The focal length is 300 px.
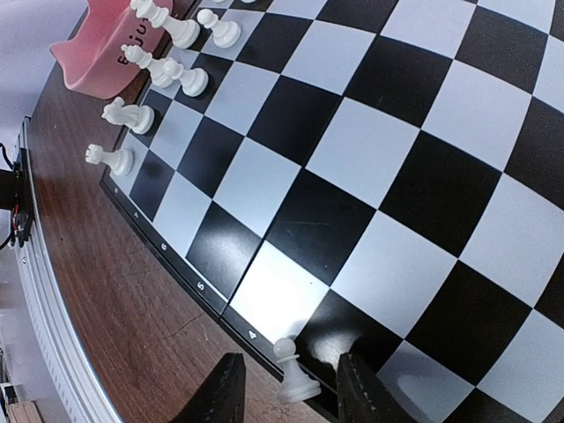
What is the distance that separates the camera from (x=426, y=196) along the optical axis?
0.09 metres

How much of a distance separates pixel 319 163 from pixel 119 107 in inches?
4.68

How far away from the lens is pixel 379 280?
0.09 metres

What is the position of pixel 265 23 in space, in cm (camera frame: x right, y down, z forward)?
(-1.0, -9.3, 13.0)

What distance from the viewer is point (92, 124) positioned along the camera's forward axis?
0.791 feet

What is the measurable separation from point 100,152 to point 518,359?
0.705 ft

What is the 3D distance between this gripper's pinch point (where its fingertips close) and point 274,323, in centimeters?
2.1

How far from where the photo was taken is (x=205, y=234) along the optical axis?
130 millimetres

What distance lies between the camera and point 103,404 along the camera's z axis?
19.2cm

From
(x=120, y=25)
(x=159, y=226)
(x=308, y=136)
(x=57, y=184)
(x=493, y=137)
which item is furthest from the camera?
(x=57, y=184)

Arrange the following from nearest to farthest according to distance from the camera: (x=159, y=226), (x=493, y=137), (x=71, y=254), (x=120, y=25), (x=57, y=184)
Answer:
1. (x=493, y=137)
2. (x=159, y=226)
3. (x=120, y=25)
4. (x=71, y=254)
5. (x=57, y=184)

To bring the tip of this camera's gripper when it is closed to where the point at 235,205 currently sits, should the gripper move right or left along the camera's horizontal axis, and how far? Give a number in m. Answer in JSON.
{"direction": "left", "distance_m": 0.023}

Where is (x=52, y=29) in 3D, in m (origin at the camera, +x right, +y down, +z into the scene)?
(-0.421, -0.323, 0.354)

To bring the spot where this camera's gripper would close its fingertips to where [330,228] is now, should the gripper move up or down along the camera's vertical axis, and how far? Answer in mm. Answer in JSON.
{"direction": "up", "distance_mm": 48}

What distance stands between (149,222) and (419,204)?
132 millimetres

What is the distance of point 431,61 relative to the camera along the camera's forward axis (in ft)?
0.30

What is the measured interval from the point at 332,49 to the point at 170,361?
7.35 inches

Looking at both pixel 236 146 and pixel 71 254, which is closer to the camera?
pixel 236 146

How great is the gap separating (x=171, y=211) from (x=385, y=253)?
0.340 ft

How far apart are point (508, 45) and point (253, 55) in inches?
4.42

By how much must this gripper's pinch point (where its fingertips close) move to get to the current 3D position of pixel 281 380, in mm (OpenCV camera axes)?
(-4, 14, 14)

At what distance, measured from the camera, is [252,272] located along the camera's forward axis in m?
0.12

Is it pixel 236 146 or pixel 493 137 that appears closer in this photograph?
pixel 493 137

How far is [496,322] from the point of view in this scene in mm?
73

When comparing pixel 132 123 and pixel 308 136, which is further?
pixel 132 123

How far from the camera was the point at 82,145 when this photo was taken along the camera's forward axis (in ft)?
0.81

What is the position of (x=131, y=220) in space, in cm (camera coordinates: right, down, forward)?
(-8.9, 0.7, 15.7)
